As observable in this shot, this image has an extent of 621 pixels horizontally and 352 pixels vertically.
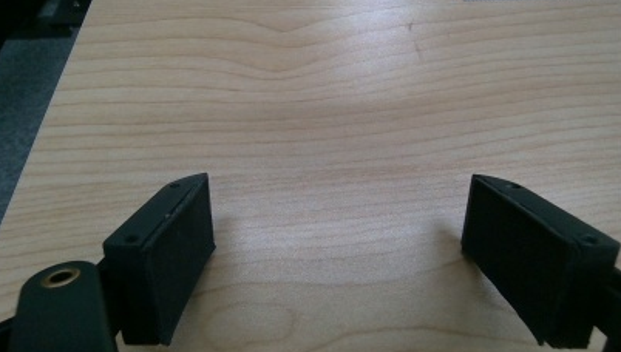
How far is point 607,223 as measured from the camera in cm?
10.6

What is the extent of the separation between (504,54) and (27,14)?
1.650 m

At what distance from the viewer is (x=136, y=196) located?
0.110 metres

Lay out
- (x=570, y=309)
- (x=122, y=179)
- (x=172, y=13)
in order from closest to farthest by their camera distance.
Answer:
1. (x=570, y=309)
2. (x=122, y=179)
3. (x=172, y=13)

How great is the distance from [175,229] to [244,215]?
3.7 cm

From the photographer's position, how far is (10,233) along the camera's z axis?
10.4 centimetres

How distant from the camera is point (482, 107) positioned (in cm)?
12.8

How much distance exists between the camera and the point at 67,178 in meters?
0.113

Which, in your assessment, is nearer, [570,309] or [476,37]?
[570,309]

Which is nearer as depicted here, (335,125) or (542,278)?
(542,278)

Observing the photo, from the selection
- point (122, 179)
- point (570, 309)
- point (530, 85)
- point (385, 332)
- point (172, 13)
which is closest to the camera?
point (570, 309)

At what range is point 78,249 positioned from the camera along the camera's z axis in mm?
102

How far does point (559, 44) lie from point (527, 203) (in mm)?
114

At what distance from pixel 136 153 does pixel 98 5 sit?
9.1 cm

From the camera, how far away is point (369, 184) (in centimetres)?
11.3

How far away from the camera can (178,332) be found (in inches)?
3.58

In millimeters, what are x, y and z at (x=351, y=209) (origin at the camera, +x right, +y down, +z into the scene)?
(13, 11, 108)

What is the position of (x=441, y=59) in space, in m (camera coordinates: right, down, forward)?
(0.055, -0.049, 0.140)

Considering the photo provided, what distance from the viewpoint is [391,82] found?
0.134 meters

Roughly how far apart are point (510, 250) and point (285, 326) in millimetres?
60

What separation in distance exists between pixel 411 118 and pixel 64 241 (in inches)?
4.88

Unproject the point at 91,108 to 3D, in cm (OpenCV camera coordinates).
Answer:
(-8.4, -2.6, 12.7)

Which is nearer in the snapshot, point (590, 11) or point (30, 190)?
point (30, 190)
